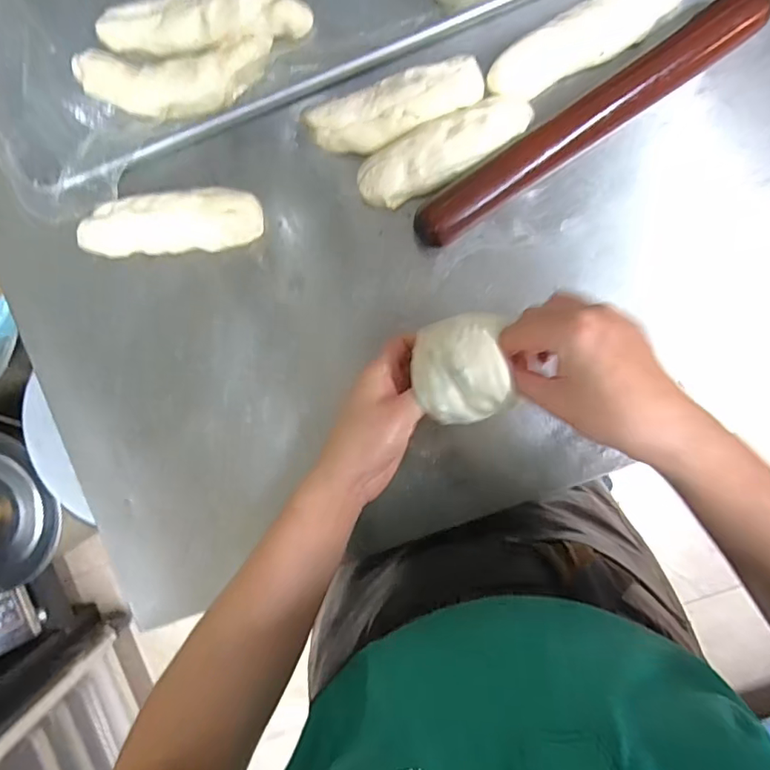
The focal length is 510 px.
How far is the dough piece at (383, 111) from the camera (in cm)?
43.6
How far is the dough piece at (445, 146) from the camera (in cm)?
43.6
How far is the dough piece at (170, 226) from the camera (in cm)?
45.4
